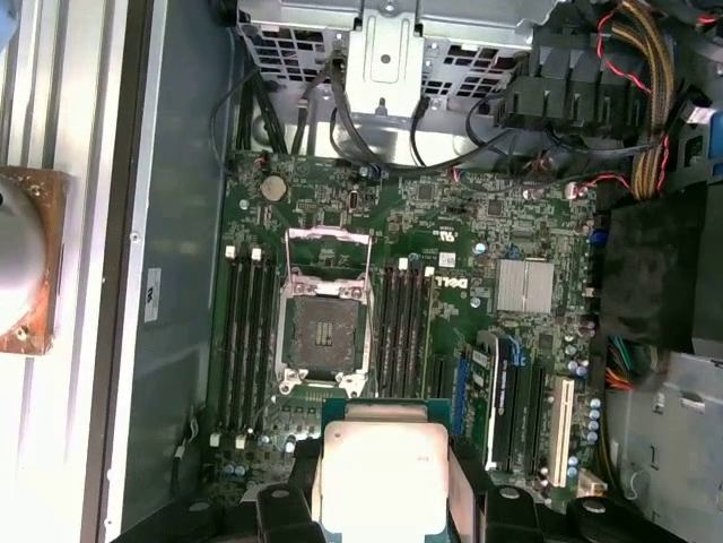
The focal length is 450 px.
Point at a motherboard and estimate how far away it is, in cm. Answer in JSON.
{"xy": [367, 283], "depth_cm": 36.4}
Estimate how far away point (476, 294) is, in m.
0.367
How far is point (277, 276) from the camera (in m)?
0.363
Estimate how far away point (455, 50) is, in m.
0.301
